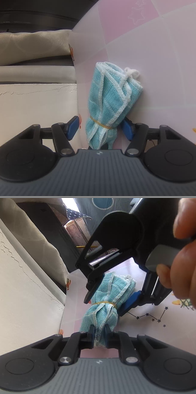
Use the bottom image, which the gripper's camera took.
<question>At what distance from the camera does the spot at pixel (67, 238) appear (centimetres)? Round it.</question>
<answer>Around 61 cm.</answer>
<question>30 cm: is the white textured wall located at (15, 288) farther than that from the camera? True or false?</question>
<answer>false</answer>
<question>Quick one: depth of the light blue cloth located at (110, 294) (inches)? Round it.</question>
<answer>I'd estimate 7 in.</answer>
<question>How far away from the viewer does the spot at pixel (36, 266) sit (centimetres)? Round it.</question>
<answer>25 cm or so.</answer>
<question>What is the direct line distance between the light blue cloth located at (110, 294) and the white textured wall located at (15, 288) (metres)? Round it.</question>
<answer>About 0.18 m.</answer>
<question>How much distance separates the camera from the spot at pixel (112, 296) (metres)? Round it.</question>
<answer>The spot at pixel (112, 296) sits about 0.17 m away.</answer>
